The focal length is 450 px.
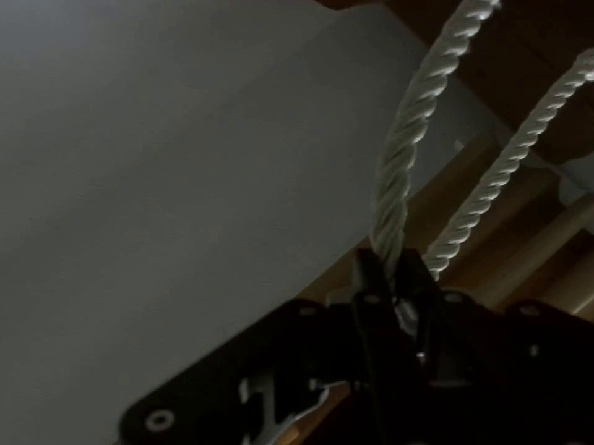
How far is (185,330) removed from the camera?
49.36 inches

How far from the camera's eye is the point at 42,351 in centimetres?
127.4

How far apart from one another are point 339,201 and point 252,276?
13.29 inches

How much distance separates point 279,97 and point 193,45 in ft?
1.057

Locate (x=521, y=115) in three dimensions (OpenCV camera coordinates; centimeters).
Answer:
(55.1, -26.3, 111.4)

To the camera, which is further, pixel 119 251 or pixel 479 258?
pixel 119 251

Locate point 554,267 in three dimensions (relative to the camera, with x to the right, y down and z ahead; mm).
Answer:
(632, 112, 1109)

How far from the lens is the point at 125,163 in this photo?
1425mm

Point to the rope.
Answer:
(398, 155)

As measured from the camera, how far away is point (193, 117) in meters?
1.470

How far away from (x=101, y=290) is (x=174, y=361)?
308 millimetres

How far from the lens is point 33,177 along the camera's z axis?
4.194 feet

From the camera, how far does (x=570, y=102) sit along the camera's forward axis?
101.3 centimetres

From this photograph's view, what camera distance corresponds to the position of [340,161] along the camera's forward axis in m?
1.399

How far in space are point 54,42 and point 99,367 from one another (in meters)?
0.840

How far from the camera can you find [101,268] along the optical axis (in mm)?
1337

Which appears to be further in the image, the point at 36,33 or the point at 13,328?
the point at 13,328

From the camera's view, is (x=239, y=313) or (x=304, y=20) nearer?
(x=239, y=313)
